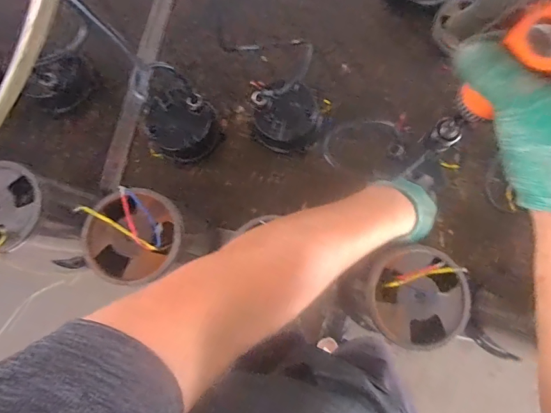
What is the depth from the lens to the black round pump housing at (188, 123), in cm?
66.4
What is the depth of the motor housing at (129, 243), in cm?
46.1
